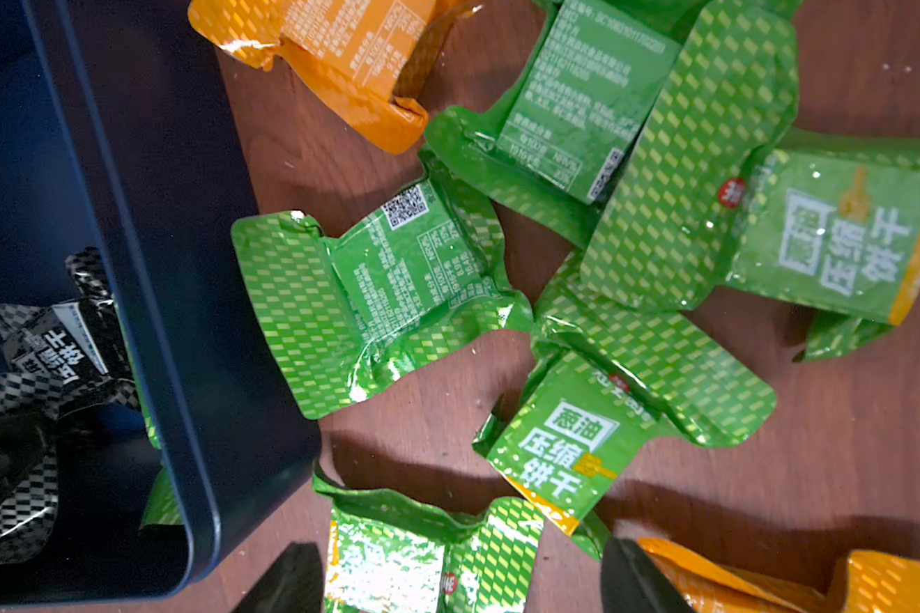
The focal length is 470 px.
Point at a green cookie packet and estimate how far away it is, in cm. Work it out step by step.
Position in the image: (633, 379)
Edge pixels: (532, 501), (685, 317)
Size in the image = sqrt((685 - 532)**2 + (501 - 317)**2) = 239 px
Real size ~ 6.4 cm
Distance from the camera = focal length * real size / size in the image = 470 * 6.4 / 239 = 12.6 cm
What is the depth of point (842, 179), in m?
0.097
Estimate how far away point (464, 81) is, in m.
0.143
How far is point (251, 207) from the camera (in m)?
0.166
